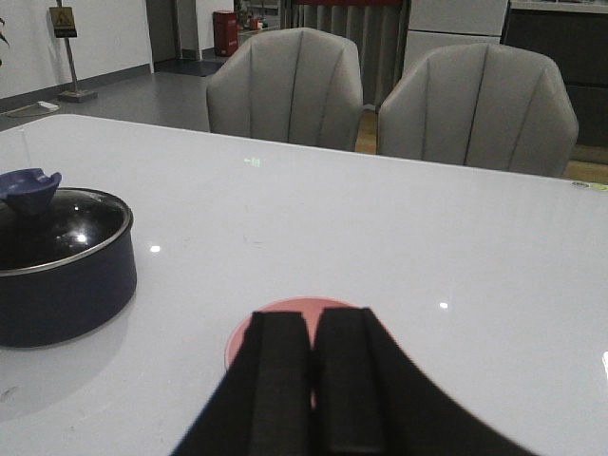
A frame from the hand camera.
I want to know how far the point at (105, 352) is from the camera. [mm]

432 mm

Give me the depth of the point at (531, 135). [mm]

1165 mm

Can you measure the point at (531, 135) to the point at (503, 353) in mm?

877 mm

